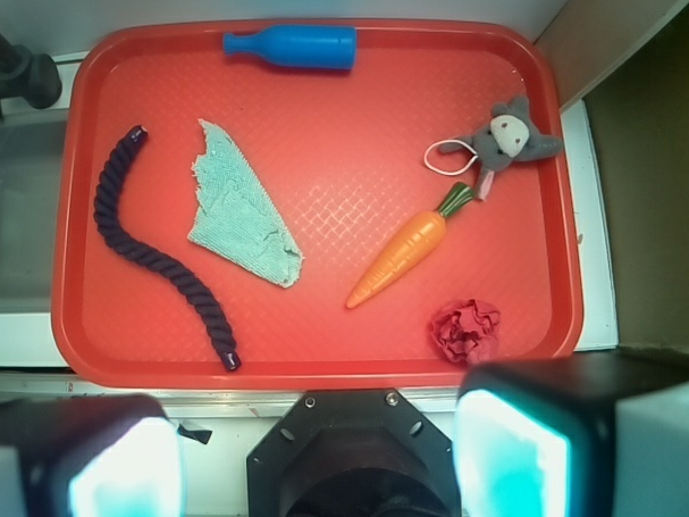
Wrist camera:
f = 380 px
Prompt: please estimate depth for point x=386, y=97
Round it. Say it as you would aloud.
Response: thirty-one centimetres

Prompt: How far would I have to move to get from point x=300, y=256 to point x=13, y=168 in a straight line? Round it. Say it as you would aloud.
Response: twenty-six centimetres

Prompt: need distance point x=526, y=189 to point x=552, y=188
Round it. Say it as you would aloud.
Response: two centimetres

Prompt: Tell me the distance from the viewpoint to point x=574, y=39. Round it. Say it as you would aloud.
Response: twenty-nine centimetres

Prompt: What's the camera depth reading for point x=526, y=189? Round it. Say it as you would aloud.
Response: thirty-one centimetres

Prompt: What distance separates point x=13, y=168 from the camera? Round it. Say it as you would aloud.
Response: twenty-eight centimetres

